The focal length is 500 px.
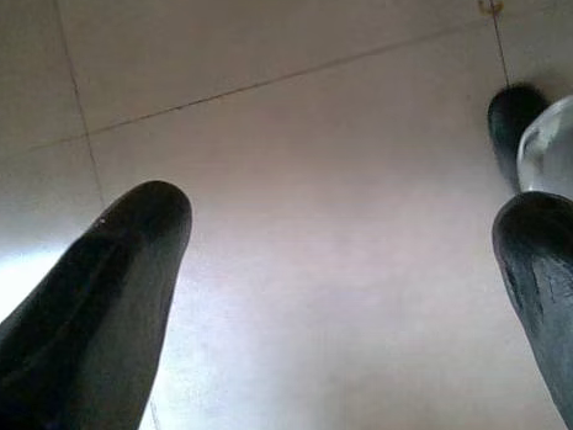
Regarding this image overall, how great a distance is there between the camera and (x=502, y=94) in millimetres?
560

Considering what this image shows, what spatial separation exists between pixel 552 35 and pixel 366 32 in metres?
0.208

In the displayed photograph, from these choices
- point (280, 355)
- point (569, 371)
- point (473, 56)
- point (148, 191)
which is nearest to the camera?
point (569, 371)

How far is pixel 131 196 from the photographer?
9.4 cm

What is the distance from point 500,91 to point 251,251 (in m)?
0.367

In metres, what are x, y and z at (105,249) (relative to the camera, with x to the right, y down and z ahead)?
(-0.026, 0.005, 0.073)

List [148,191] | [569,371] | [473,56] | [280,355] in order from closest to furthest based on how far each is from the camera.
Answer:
[569,371], [148,191], [473,56], [280,355]

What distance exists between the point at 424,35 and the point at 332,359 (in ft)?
1.396

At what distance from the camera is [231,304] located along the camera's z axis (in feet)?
2.295

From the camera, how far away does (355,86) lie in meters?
0.603

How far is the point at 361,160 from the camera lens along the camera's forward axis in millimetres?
617

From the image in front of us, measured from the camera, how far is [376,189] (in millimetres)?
619

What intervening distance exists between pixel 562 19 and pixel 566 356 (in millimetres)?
581

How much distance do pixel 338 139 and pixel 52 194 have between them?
0.429 meters

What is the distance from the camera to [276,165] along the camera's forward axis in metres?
0.645

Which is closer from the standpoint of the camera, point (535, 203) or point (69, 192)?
point (535, 203)

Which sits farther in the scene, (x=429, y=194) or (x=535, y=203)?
(x=429, y=194)

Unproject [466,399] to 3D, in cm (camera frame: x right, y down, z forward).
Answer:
(22.7, 23.3, 63.5)

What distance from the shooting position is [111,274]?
2.72 inches

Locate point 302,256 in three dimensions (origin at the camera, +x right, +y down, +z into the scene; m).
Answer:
(0.021, 0.054, 0.661)

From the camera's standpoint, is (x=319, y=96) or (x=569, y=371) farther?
(x=319, y=96)

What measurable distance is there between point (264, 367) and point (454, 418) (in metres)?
0.256

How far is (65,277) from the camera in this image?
68 millimetres
